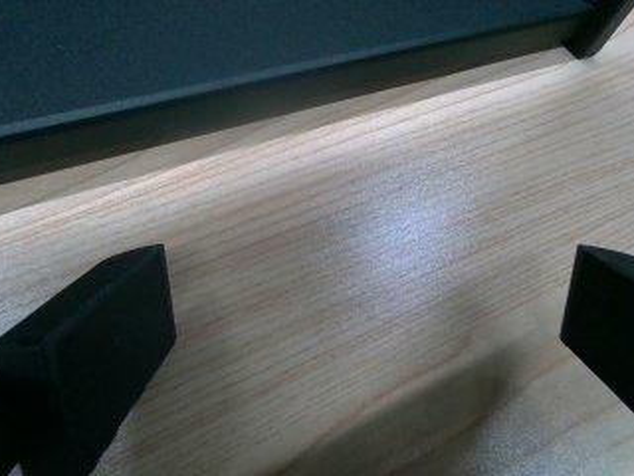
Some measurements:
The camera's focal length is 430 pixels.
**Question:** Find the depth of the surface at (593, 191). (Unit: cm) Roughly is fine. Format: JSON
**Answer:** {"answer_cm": 17}

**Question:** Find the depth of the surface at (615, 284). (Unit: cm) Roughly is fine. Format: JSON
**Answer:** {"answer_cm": 8}

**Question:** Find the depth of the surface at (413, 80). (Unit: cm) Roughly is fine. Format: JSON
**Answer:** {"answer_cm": 18}

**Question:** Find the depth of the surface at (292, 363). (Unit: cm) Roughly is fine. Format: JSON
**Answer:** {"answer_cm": 12}

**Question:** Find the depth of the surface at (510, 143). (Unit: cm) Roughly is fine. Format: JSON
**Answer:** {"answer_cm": 17}

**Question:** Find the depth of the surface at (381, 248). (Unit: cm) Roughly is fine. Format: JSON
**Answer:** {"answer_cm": 14}

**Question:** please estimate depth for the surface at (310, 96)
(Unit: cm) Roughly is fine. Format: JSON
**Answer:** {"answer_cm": 16}

